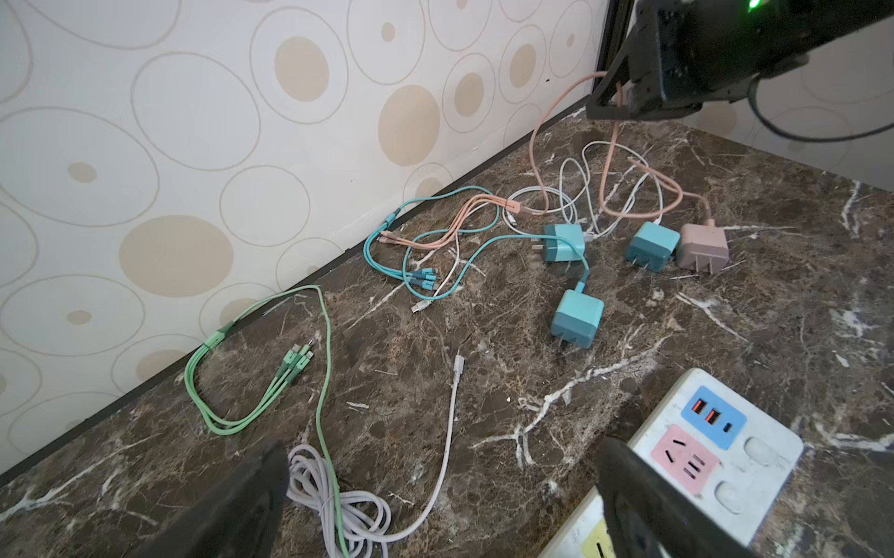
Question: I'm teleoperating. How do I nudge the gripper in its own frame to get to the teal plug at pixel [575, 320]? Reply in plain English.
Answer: Using the gripper's own axes, the move from the fingertips to the teal plug at pixel [575, 320] is 13.7 centimeters to the right, 8.8 centimeters down and 20.2 centimeters forward.

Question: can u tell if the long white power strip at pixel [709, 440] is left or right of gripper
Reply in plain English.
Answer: Aligning the TCP with the long white power strip at pixel [709, 440] requires a shift to the right.

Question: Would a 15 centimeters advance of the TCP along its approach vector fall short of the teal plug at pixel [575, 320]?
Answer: Yes

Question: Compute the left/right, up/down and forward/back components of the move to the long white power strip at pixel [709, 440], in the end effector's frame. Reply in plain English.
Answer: The TCP reaches the long white power strip at pixel [709, 440] after a tool-frame translation of 20.5 centimeters to the right, 12.2 centimeters down and 9.7 centimeters forward.

